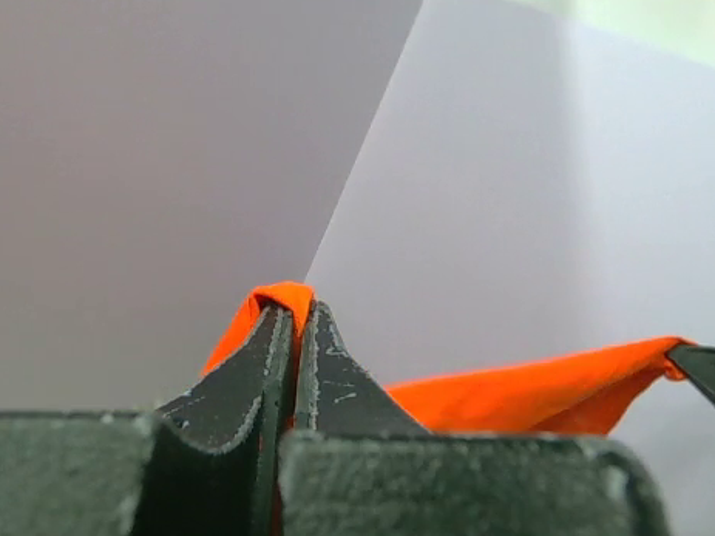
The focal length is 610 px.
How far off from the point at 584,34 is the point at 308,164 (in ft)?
1.581

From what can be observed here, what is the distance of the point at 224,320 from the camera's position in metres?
1.127

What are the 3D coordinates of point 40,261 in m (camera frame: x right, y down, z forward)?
(-0.430, -0.008, 0.798)

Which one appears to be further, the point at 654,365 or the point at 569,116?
the point at 569,116

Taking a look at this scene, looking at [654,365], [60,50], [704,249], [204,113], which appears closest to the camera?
[654,365]

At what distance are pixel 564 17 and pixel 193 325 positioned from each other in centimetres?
78.8

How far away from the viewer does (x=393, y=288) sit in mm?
1090

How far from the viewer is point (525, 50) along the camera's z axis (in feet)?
3.059

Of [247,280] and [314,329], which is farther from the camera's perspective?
[247,280]

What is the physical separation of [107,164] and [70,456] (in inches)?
32.88

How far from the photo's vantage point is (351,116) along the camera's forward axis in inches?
42.18

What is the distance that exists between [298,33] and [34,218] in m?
0.460

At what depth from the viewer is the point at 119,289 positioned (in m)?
0.917

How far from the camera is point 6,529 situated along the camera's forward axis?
0.030 metres

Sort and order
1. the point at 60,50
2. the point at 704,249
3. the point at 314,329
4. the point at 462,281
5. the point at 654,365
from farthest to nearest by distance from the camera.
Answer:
1. the point at 462,281
2. the point at 704,249
3. the point at 60,50
4. the point at 654,365
5. the point at 314,329

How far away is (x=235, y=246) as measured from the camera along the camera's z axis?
104.3 centimetres

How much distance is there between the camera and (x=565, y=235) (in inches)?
35.28

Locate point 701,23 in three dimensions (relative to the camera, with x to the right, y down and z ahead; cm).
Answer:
(45.1, -32.0, 79.2)

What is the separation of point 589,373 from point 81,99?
2.100 feet

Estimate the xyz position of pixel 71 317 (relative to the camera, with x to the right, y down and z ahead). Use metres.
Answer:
(-0.426, 0.074, 0.883)

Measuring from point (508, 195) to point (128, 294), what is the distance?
24.20 inches

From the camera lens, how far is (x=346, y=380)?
0.093 m

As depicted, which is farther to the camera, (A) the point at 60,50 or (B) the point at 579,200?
(B) the point at 579,200
